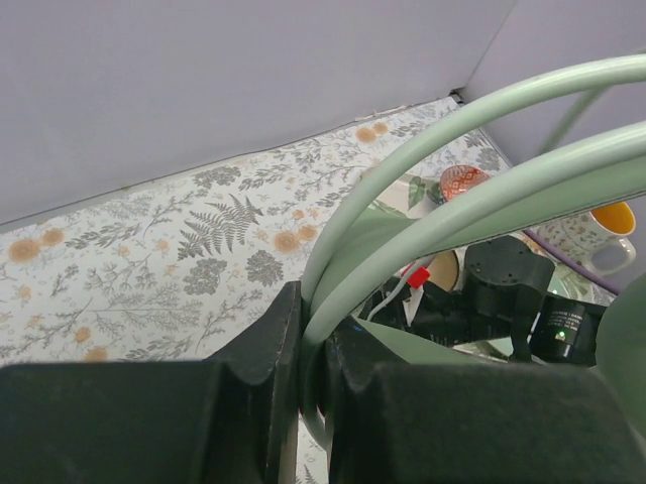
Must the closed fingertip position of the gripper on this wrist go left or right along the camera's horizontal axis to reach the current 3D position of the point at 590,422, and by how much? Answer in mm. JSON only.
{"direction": "right", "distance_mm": 23}

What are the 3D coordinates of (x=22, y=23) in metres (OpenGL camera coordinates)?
(-0.299, 0.227, -0.401)

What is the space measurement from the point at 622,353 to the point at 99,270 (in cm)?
61.1

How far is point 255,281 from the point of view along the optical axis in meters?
0.613

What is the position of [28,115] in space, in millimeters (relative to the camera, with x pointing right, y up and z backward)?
(-354, 161, -484)

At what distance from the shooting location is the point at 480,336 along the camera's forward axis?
0.387 meters

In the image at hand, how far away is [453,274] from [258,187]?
0.353 m

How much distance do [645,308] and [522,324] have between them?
0.195 meters

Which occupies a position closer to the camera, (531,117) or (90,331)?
(90,331)

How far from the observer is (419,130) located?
2.686 ft

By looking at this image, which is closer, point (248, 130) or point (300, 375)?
point (300, 375)

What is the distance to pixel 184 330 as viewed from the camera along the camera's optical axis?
564mm

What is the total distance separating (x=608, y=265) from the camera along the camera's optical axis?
0.660m

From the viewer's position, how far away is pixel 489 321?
1.228ft

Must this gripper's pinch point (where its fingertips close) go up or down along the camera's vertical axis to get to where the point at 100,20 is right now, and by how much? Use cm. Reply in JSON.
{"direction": "up", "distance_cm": 26.7}

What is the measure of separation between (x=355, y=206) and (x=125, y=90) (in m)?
0.526

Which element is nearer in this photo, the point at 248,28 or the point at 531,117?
the point at 248,28

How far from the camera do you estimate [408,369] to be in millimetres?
34

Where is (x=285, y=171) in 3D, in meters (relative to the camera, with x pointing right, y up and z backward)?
(-0.054, 0.133, -0.716)

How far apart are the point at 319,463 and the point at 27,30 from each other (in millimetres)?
604

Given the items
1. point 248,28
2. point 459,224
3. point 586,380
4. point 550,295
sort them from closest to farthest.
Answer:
point 586,380 → point 459,224 → point 550,295 → point 248,28

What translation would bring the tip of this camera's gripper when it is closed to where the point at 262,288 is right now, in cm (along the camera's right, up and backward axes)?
(-7.9, -4.9, -46.1)

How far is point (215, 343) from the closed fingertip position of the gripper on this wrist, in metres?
0.453

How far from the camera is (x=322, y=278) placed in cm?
11.3

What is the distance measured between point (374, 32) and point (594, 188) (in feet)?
2.112

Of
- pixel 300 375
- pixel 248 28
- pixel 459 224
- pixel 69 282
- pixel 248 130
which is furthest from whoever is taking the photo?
pixel 248 130

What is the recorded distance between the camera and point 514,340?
367 mm
